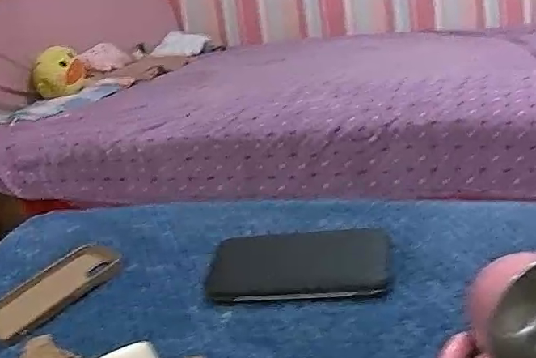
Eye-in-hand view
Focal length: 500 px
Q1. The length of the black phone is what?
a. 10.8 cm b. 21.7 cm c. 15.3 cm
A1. c. 15.3 cm

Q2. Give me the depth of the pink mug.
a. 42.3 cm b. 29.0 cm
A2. b. 29.0 cm

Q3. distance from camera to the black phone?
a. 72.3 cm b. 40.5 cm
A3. b. 40.5 cm

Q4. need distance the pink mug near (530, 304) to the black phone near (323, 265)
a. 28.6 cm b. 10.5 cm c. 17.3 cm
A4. c. 17.3 cm

